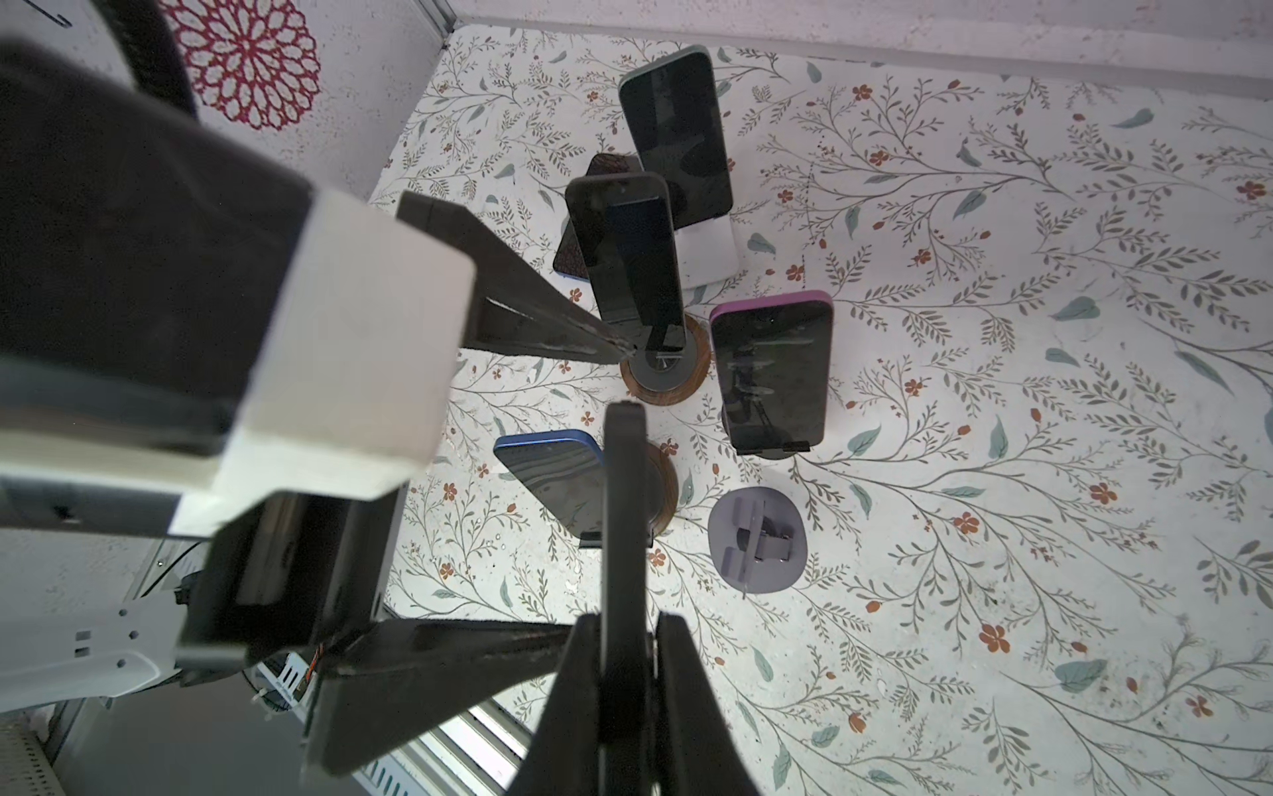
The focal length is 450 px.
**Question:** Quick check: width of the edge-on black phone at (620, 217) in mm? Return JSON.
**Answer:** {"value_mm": 68}

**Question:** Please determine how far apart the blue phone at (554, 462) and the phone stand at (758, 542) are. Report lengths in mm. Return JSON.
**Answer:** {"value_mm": 197}

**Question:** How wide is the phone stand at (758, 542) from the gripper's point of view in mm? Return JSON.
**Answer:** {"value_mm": 82}

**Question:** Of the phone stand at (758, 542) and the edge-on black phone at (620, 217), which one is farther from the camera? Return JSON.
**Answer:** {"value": "phone stand"}

